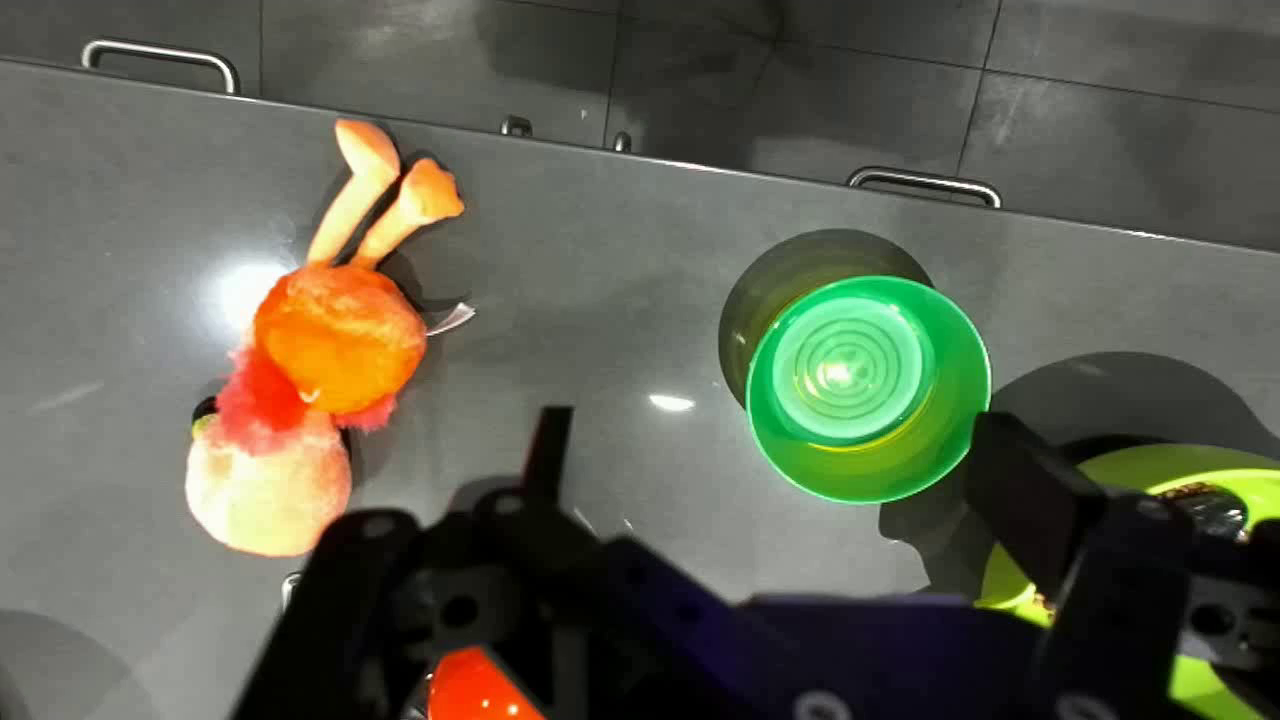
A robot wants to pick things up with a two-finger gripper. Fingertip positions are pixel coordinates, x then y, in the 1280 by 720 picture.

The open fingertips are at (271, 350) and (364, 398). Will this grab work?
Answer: No

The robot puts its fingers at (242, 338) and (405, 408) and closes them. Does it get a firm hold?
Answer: Yes

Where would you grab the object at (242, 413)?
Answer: [[246, 320], [404, 405]]

